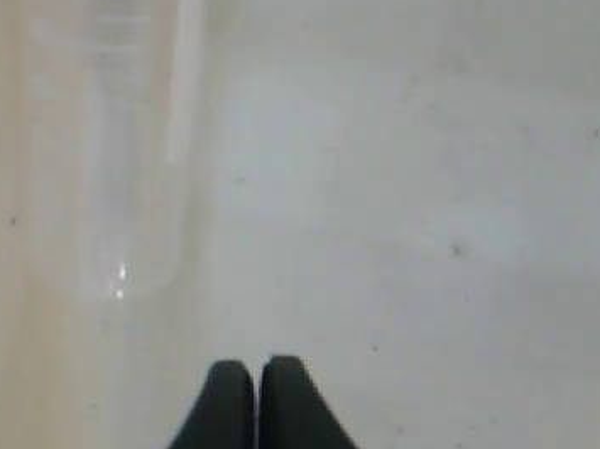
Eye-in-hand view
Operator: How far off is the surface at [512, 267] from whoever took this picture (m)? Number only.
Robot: 0.147
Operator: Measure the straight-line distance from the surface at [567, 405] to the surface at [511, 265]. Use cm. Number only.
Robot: 3.1
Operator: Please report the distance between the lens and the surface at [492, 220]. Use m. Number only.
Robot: 0.144
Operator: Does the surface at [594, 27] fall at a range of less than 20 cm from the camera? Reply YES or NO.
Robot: YES
